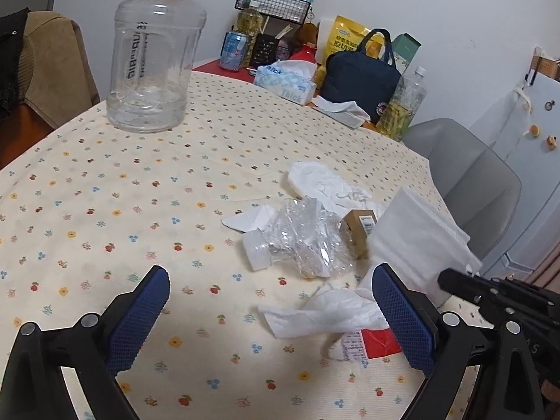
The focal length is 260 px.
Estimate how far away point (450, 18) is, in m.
0.683
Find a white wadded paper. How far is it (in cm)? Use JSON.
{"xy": [324, 183], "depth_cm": 30.7}
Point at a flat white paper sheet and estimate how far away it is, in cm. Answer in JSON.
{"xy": [419, 241], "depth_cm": 17.9}
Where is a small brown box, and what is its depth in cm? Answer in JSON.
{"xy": [359, 227], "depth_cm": 24.3}
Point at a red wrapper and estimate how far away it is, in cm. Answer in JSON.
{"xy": [373, 345], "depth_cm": 17.4}
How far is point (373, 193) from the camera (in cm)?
36.6
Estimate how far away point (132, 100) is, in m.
0.274
